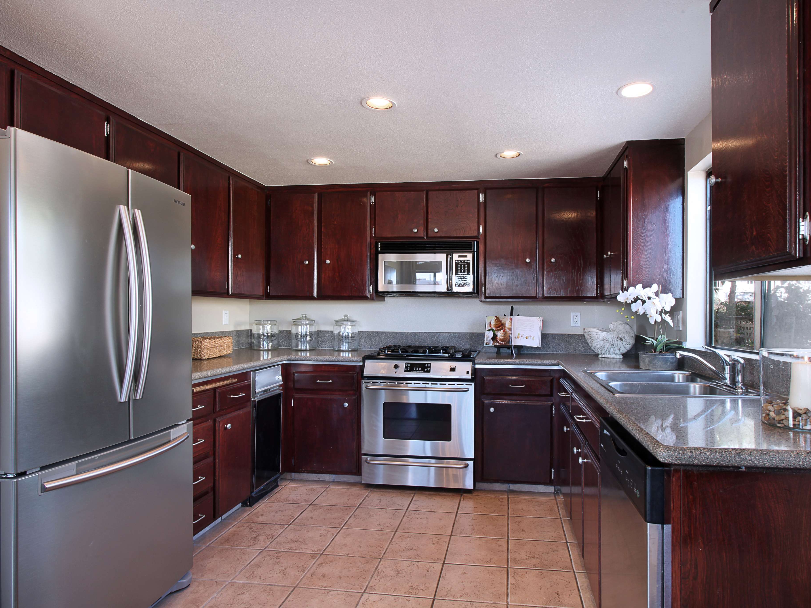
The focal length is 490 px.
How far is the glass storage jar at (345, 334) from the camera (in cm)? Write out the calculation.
Edge pixels: (345, 314), (345, 350)
True size ≈ 29.8 cm
Size in the image = 350 - 314 = 36 px
Depth = focal length × true size / size in the image = 490 × 29.8 / 36 = 405.6 cm
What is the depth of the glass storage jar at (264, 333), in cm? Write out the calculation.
Edge pixels: (264, 319), (264, 350)
True size ≈ 24.2 cm
Size in the image = 350 - 319 = 31 px
Depth = focal length × true size / size in the image = 490 × 24.2 / 31 = 382.5 cm
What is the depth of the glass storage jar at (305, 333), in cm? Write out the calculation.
Edge pixels: (304, 313), (304, 349)
True size ≈ 29.8 cm
Size in the image = 349 - 313 = 36 px
Depth = focal length × true size / size in the image = 490 × 29.8 / 36 = 405.6 cm
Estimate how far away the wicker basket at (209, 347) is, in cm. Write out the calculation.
Edge pixels: (192, 348), (232, 347)
True size ≈ 26.0 cm
Size in the image = √((232 - 192)² + (348 - 347)²) = 40 px
Depth = focal length × true size / size in the image = 490 × 26.0 / 40 = 318.5 cm
